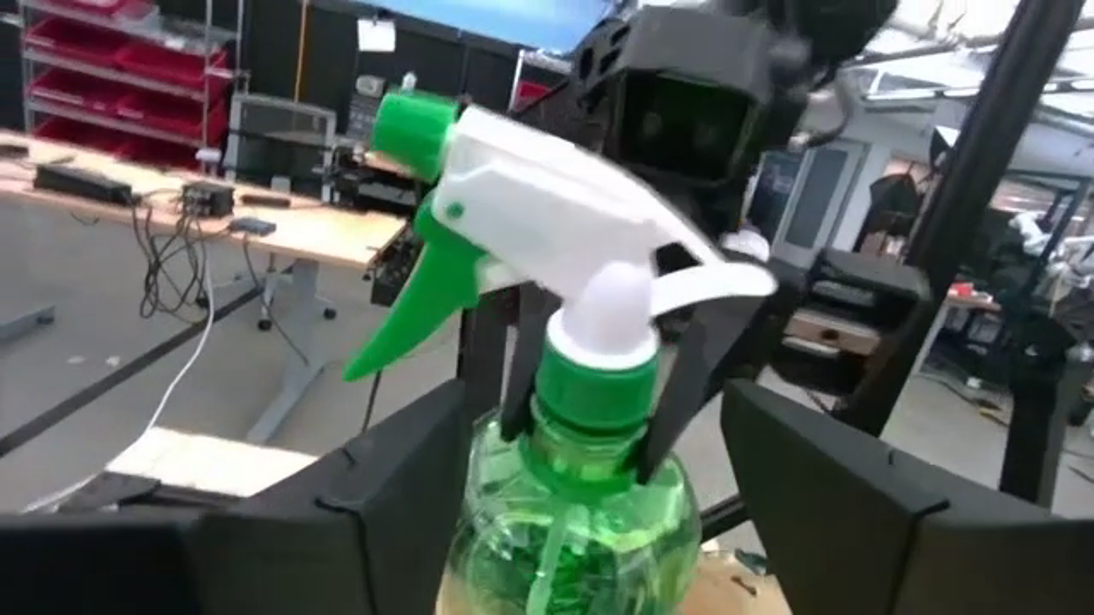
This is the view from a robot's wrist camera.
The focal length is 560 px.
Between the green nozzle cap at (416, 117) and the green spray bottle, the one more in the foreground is the green nozzle cap.
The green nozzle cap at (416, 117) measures 1.3 cm across.
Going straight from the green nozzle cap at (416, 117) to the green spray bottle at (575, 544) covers 10.9 cm.
